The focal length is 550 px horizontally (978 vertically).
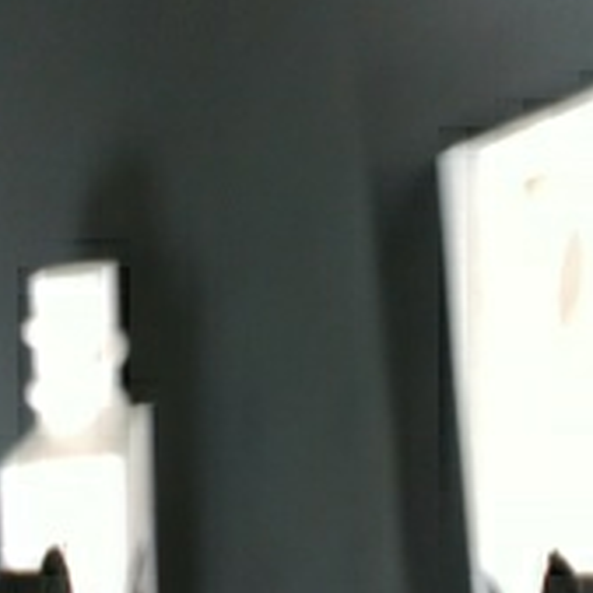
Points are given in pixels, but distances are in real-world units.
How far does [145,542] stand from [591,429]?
134 millimetres

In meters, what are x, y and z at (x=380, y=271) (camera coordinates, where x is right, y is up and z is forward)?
(0.025, 0.004, 0.164)

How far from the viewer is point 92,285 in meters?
0.142

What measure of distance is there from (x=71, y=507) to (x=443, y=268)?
10.9 cm

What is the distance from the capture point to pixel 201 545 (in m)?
0.168

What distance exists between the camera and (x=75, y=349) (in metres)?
0.141

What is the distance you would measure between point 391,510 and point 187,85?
0.094m

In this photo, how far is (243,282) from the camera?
16.3 cm

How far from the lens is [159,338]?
162mm

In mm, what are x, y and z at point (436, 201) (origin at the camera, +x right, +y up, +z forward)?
(41, 15, 163)

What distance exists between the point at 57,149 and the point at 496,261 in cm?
12.0

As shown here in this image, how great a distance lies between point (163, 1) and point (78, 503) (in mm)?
80

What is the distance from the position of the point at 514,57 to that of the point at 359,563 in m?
0.095

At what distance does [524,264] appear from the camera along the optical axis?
5.42 inches

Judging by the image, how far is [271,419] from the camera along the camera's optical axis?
6.54 inches

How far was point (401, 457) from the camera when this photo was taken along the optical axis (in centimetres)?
16.9

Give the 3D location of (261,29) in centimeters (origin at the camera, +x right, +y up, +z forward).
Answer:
(-1.0, 4.2, 15.7)

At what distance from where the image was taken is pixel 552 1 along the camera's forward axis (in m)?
0.160
